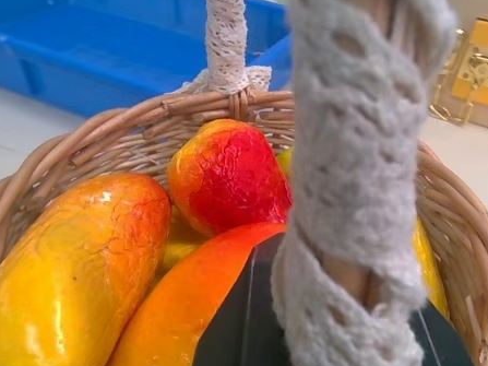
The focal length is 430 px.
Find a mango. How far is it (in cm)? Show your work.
Position in the image: (62, 295)
Edge pixels: (14, 246), (131, 313)
Span in the image = √((131 − 14)² + (313 − 246)²) = 135 px
Real span ≈ 4.2 cm
Depth = focal length × real span ÷ span in the image = 430 × 4.2 ÷ 135 = 13.4 cm
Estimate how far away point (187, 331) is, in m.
0.13
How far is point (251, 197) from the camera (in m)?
0.18
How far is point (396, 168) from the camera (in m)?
0.05
